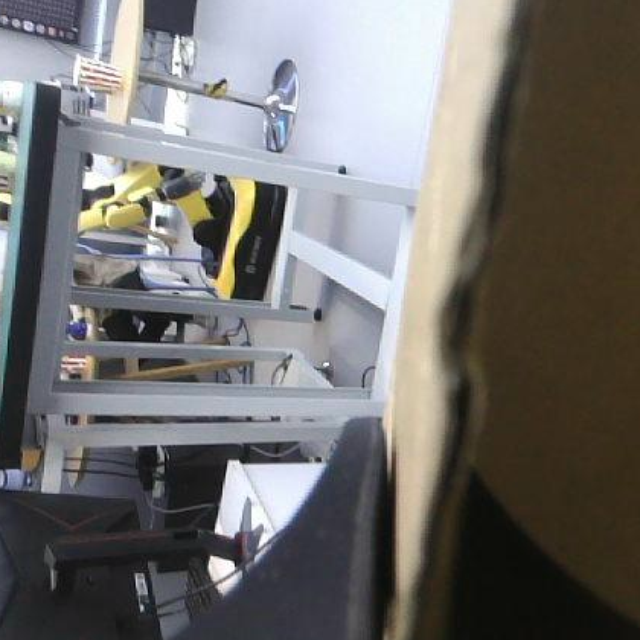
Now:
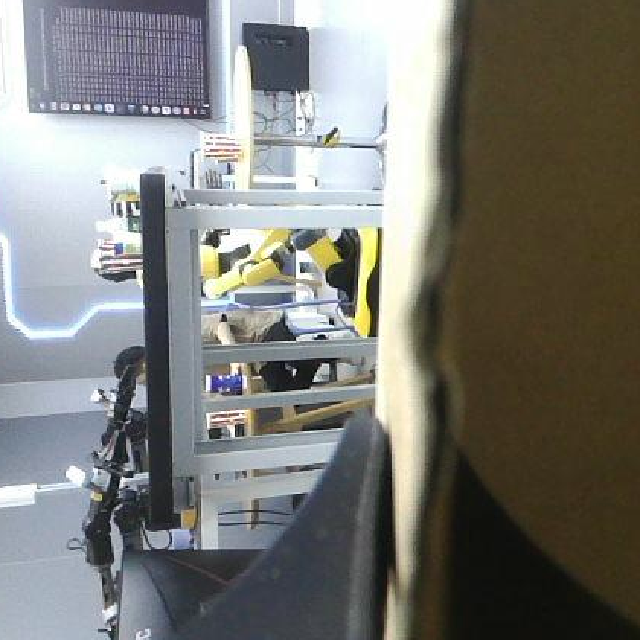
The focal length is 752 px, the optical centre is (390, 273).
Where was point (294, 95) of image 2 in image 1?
[174, 37]
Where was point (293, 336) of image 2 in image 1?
[147, 289]
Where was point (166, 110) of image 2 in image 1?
[29, 26]
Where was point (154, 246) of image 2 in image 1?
[39, 163]
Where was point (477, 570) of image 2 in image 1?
on the gripper
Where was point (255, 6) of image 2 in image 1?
out of view
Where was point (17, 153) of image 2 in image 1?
out of view
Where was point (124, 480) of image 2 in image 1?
out of view
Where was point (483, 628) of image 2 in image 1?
on the gripper
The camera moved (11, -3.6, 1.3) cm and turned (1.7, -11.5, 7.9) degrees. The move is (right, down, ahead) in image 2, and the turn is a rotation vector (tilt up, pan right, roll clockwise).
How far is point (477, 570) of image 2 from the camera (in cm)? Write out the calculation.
Same point in image 1: it moves with the camera, so can't triangulate
Depth ~ 7.5 cm
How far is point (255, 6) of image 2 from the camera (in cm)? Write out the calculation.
Same point in image 1: out of view, so can't triangulate
Depth ~ 672.8 cm
